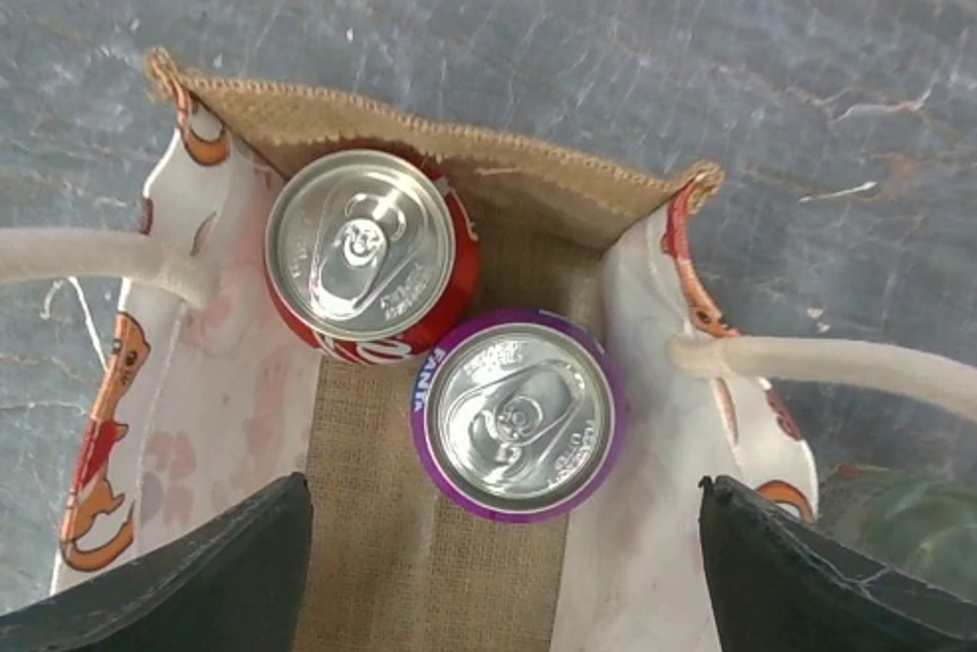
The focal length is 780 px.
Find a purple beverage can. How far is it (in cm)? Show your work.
Position in the image: (520, 411)
Endpoints: (413, 416), (625, 416)
Size in the image = 625 - 413 = 212 px
Real size: about 6.1 cm
Depth = focal length * real size / size in the image = 780 * 6.1 / 212 = 22.4 cm
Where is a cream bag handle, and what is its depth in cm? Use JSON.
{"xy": [845, 361], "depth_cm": 16.5}
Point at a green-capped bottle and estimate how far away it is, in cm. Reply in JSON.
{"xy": [960, 540], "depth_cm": 20.8}
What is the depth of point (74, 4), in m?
0.329
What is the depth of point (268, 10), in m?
0.329
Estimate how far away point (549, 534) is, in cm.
33.3
